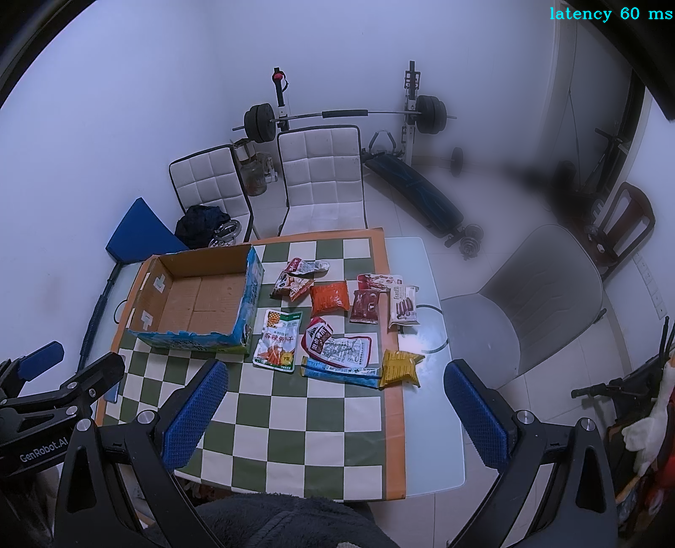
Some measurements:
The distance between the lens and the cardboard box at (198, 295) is 27.4in.
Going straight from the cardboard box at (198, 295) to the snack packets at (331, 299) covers 15.8in.
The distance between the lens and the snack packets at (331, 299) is 24.9in.
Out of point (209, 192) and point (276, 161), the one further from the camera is point (276, 161).
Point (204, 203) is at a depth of 50.6in.
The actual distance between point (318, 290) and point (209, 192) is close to 40.2in.
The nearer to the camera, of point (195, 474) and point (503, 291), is point (195, 474).
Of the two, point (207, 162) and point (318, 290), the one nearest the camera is point (318, 290).
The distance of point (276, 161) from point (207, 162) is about 51.7in.
